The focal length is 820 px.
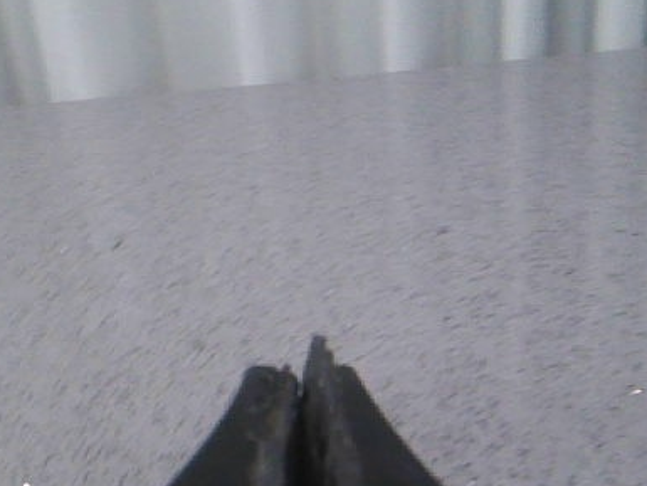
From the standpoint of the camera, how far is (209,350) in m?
0.358

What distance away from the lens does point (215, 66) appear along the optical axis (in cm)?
74.4

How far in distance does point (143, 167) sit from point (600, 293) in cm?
32.3

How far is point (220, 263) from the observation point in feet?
1.415

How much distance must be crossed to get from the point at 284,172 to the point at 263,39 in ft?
0.759

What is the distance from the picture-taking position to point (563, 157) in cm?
53.1

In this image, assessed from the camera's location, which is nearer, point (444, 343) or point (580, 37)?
point (444, 343)

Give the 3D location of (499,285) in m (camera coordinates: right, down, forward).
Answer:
(0.083, 0.020, 0.392)

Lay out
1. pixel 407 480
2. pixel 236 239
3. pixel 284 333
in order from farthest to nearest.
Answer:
pixel 236 239 → pixel 284 333 → pixel 407 480

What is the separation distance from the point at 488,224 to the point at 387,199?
0.219 feet

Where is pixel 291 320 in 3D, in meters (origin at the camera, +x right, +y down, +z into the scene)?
(-0.015, 0.035, 0.376)

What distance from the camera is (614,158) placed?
522mm

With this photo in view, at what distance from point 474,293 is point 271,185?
7.07 inches

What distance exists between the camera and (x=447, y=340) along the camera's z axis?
35.3 cm

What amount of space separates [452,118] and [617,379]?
33.1 centimetres

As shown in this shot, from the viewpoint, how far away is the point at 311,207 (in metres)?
0.487

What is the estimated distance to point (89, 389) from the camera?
13.31 inches

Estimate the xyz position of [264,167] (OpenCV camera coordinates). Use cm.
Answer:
(-4.0, -5.1, 55.2)

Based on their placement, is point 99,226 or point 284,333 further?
point 99,226

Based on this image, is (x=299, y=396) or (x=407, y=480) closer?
(x=407, y=480)

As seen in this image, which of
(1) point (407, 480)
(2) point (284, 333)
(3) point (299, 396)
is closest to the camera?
(1) point (407, 480)

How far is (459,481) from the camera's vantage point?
0.913ft

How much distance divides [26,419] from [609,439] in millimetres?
218
